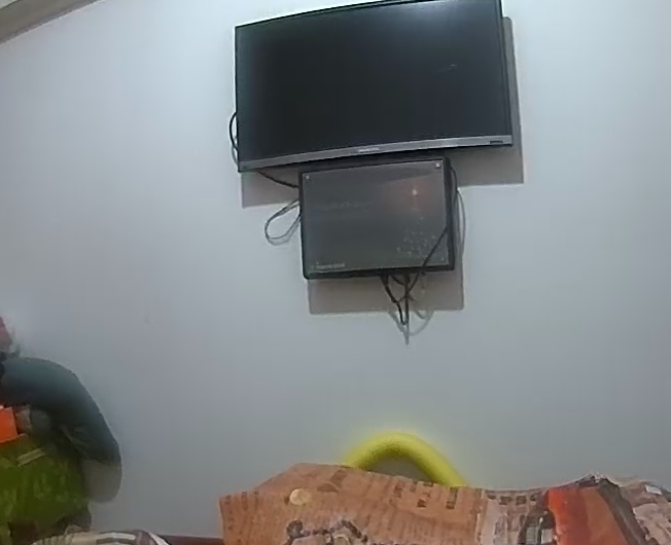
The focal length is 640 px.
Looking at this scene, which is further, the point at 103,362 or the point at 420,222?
the point at 103,362

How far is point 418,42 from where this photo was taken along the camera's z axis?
62.49 inches

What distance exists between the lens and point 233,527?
908 mm

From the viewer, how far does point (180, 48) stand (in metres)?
1.839

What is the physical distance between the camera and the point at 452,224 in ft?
5.113

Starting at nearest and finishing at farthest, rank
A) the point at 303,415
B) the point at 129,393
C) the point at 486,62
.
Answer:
the point at 486,62 → the point at 303,415 → the point at 129,393

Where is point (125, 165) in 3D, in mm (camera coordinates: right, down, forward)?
(-644, -354, 1879)

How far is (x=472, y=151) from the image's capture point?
1.613 meters

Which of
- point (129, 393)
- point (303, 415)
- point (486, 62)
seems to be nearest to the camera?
point (486, 62)

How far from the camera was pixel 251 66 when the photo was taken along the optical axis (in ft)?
5.564

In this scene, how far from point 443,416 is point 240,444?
0.591 meters

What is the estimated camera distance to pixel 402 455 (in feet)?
5.396

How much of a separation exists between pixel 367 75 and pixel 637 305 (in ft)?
2.985

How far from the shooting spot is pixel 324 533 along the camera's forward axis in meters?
0.840

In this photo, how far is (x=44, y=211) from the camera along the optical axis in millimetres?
1956

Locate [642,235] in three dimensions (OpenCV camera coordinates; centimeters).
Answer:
(77.0, -12.4, 149.6)

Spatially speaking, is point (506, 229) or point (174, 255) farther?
point (174, 255)

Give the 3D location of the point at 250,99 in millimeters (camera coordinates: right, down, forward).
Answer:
(-236, -481, 1695)

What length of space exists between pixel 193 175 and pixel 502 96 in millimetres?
874

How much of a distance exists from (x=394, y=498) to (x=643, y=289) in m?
0.923

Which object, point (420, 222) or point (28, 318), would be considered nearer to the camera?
point (420, 222)

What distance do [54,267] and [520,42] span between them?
5.034 feet

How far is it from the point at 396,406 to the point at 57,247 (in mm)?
1197
